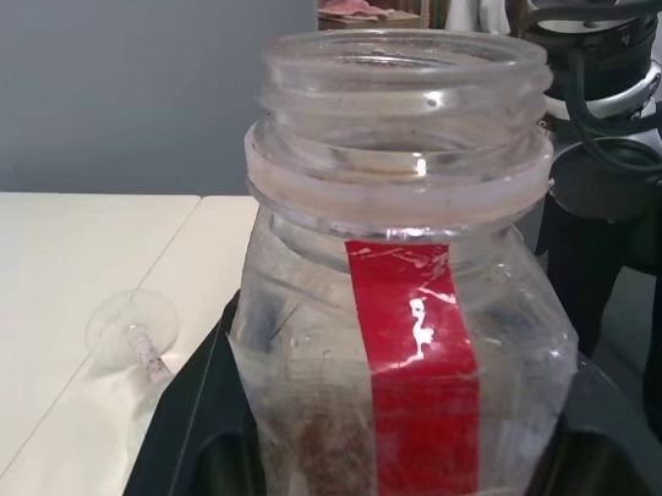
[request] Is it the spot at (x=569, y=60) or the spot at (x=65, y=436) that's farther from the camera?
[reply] spot at (x=65, y=436)
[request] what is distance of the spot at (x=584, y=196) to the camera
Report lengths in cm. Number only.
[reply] 27.0
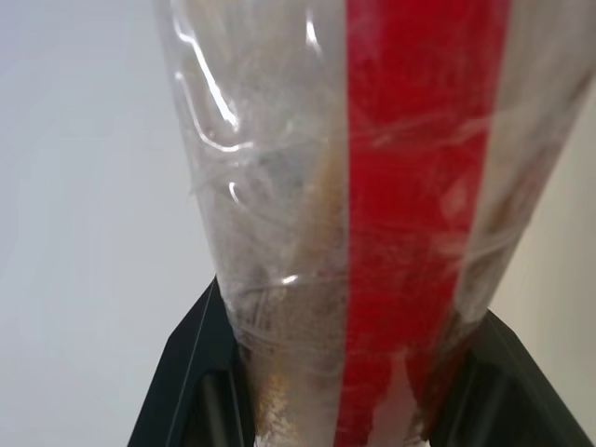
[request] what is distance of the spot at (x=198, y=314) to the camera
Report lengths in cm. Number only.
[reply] 6.8
